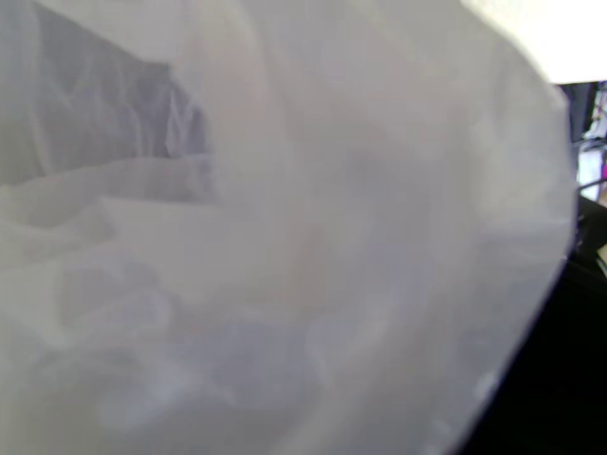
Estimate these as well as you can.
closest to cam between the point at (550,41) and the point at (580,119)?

the point at (550,41)

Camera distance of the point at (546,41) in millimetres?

544 mm

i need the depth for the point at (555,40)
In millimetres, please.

539 mm

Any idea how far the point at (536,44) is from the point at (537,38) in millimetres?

23 mm

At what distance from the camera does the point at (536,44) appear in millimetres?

553 mm

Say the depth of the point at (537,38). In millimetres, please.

532 mm

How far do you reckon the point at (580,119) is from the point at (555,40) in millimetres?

2336 mm

